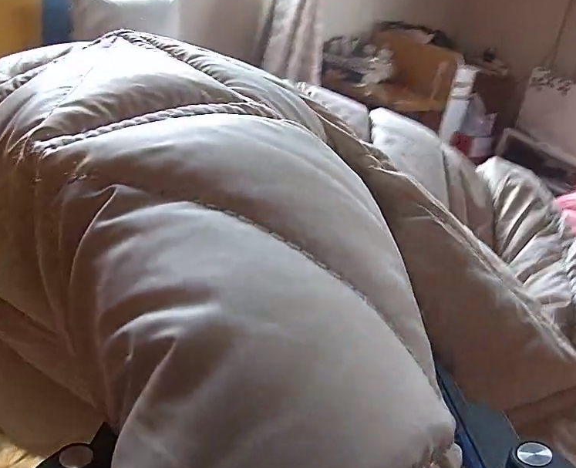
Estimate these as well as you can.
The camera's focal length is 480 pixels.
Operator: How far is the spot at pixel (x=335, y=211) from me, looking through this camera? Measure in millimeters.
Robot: 101
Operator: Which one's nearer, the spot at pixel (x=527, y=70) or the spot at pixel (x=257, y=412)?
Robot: spot at pixel (x=257, y=412)
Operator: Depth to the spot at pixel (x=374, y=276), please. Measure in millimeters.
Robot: 96
